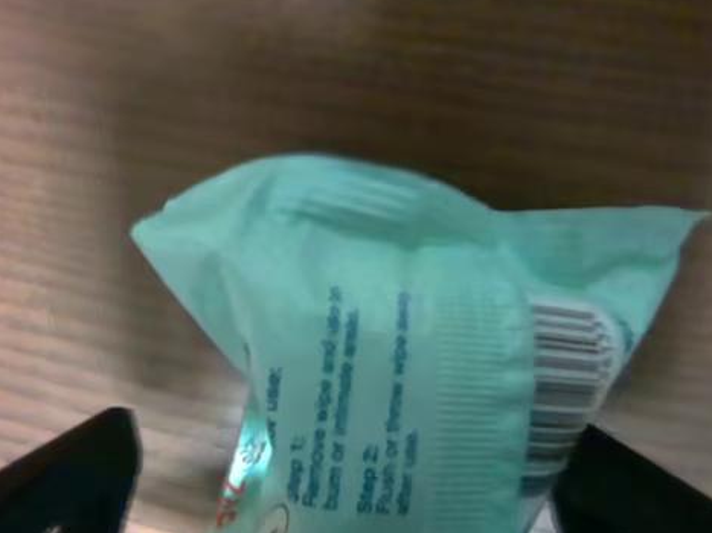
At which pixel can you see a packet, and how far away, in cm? (x=384, y=325), 5.9 cm
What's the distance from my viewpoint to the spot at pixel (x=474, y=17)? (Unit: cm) 8.2
